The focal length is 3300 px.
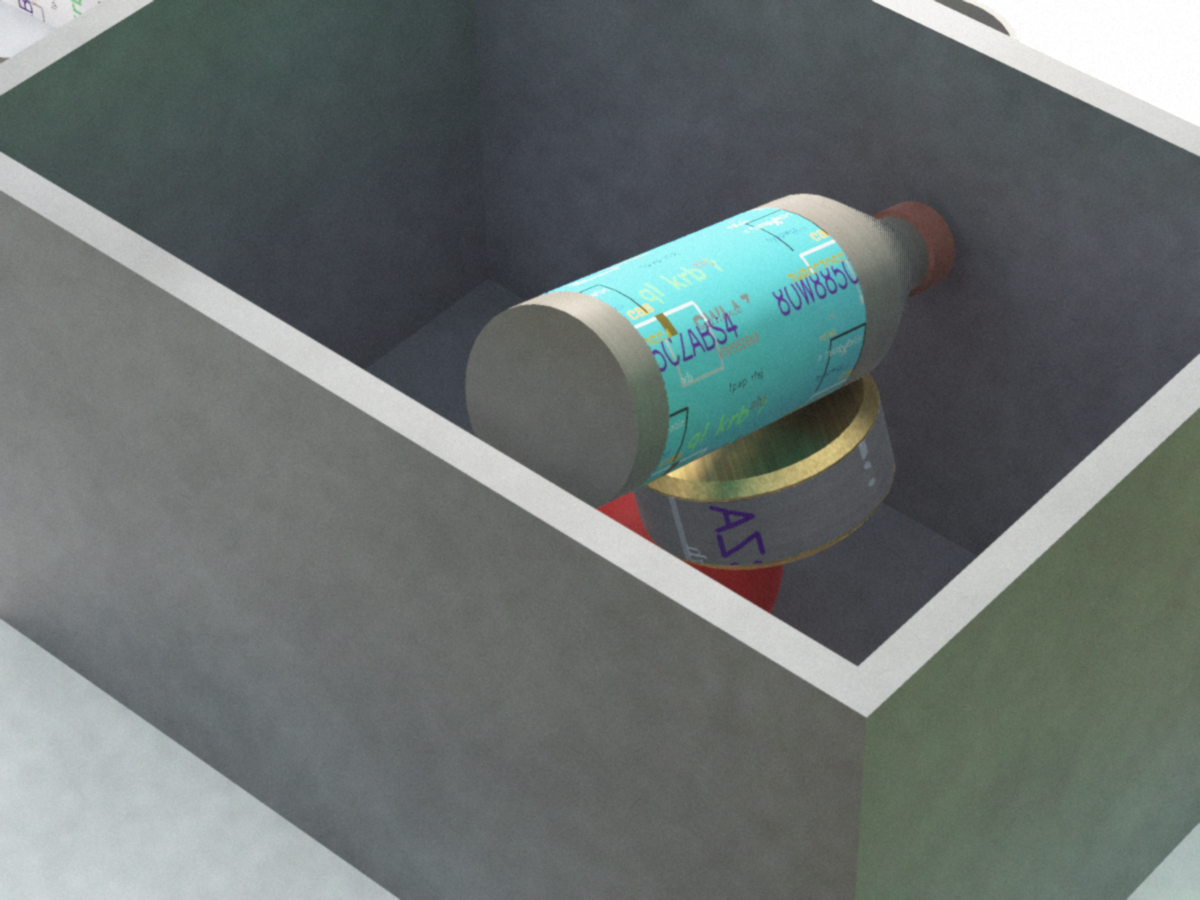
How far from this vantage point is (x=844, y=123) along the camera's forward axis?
1.109m

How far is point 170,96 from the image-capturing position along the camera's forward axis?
3.612 ft

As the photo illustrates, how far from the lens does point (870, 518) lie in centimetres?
120.2

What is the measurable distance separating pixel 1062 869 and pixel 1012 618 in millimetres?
154

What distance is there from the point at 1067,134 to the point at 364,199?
292mm

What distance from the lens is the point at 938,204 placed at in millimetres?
1099

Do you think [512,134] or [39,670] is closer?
[39,670]

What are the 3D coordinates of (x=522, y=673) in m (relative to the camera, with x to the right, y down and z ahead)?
(-0.022, 0.064, 0.948)

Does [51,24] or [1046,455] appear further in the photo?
[51,24]

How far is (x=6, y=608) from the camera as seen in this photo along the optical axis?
3.830 ft

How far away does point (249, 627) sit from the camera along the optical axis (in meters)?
1.048

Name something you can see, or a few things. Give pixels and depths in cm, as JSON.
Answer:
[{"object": "bottle", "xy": [699, 340], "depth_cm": 95.7}]

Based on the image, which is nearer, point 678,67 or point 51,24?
point 678,67

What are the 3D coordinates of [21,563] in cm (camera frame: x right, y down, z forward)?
(-20.0, 3.9, 113.8)

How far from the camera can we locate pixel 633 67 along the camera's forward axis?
1.169 m

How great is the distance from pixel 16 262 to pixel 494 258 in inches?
12.04

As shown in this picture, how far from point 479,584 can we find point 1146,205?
10.02 inches

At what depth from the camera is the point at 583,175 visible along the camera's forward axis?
1.224 m
